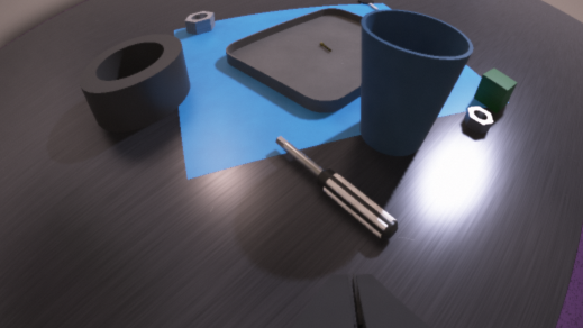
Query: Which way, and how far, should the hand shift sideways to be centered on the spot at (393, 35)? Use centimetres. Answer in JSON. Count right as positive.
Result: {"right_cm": 4.8}
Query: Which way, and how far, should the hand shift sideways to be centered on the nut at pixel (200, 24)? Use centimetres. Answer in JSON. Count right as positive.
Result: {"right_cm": -18.3}
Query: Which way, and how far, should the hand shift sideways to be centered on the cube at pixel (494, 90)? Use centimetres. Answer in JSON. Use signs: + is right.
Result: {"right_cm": 17.7}
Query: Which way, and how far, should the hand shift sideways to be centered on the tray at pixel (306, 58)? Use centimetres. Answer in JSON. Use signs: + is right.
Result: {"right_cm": -3.1}
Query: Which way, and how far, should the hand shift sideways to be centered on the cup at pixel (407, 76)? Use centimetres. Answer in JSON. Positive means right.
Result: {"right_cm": 4.4}
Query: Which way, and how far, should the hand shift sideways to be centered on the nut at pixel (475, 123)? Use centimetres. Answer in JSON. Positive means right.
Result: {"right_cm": 13.9}
